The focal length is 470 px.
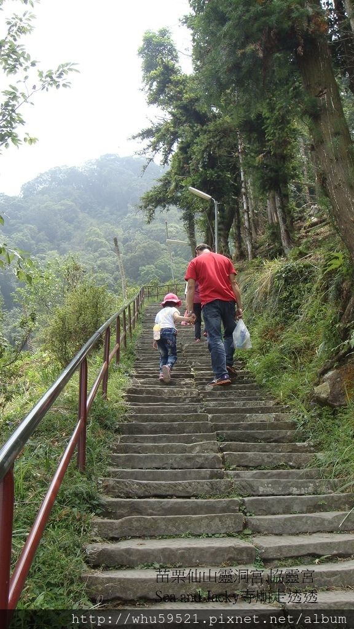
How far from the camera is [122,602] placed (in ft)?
7.71

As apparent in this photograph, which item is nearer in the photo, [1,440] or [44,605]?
[44,605]

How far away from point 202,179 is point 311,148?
36.3 ft

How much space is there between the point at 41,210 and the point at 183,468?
256ft

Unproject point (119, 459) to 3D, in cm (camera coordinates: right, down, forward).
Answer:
(-46, 116, 374)

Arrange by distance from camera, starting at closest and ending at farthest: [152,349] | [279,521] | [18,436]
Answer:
[18,436] → [279,521] → [152,349]

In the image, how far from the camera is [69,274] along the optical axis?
22234mm

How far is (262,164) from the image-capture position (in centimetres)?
998

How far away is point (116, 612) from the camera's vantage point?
2.24 metres

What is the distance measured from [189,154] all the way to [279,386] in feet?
45.7

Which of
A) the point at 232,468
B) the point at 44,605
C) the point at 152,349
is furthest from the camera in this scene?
the point at 152,349

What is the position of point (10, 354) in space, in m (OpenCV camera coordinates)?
(-2.20, 0.53, 6.14)

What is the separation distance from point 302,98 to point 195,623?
4.98 metres

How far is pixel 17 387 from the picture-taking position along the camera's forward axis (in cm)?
664

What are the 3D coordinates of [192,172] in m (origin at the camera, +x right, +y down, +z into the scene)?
(0.55, -4.99, 16.38)

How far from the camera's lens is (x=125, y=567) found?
8.46ft

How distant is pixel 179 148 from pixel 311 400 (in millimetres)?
15334

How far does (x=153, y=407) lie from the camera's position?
198 inches

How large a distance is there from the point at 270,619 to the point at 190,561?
53cm

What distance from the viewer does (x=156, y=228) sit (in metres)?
64.9

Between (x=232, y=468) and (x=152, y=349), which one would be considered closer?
(x=232, y=468)

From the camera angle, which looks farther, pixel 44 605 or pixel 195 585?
pixel 195 585

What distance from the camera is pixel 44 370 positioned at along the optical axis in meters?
7.07
